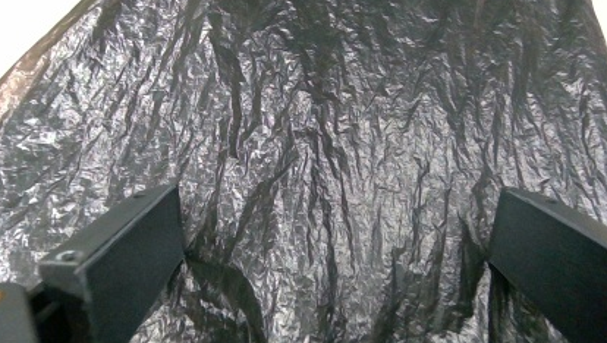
> How much farther off is the surface at <550, 25> than the surface at <358, 330>? I need it in m.
The surface at <550, 25> is farther by 0.049 m.
> How much farther off is the surface at <94, 88> than the surface at <214, 254>? I need it in m.
The surface at <94, 88> is farther by 0.030 m.
> How much farther off is the surface at <496, 74> than the surface at <543, 332>? I need it in m.
The surface at <496, 74> is farther by 0.052 m.
> Checking: how far is the surface at <421, 34> from my camera right now? I need it in m.
It's 0.144 m away.
> In the actual world, the surface at <543, 332> is how far from the surface at <358, 330>? I need it in m.
Roughly 0.047 m in a straight line.
